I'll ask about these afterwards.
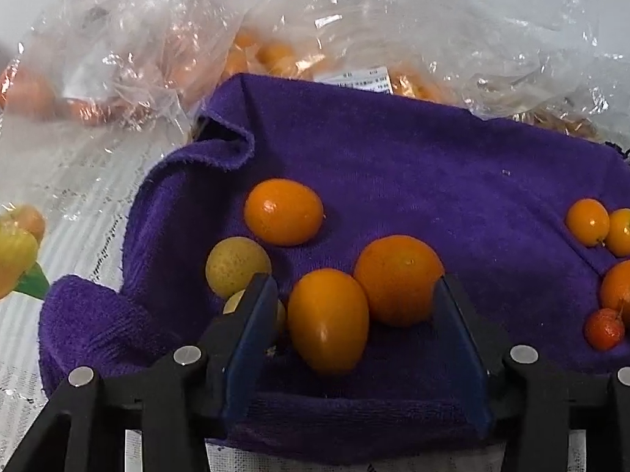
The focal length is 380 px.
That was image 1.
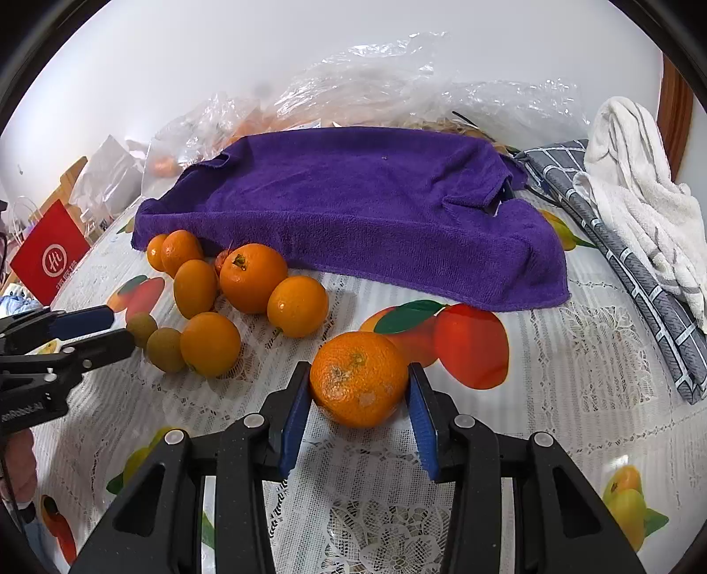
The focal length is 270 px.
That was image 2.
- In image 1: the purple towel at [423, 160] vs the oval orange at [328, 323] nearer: oval orange
